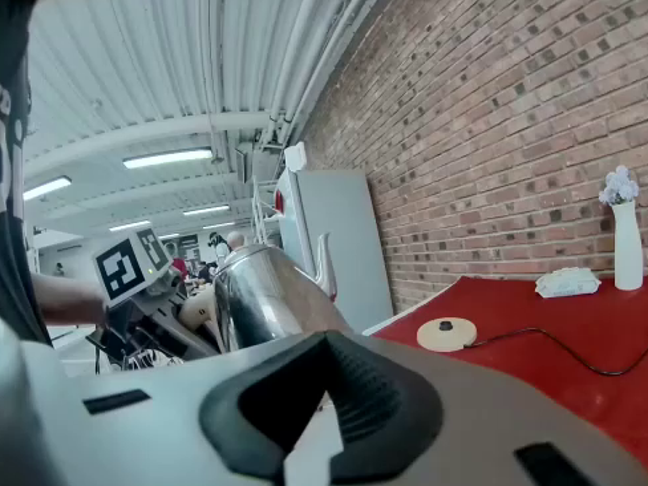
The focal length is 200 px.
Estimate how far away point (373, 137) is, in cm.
127.1
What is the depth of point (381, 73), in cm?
105.2
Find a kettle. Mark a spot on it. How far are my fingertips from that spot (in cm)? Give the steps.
Where the fingertips would meet: pixel (312, 327), depth ≈ 10.7 cm
Kettle: pixel (264, 299), depth ≈ 19.2 cm
Forward = object depth - fingertip depth = 19.2 - 10.7 = 8.5 cm
Right of the fingertips ≈ -5.3 cm
Down from the fingertips ≈ 1.3 cm
Distance = sqrt(forward^2 + right^2 + down^2) = sqrt(8.5^2 + (-5.3)^2 + 1.3^2) = 10.1 cm
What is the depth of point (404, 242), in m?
1.202
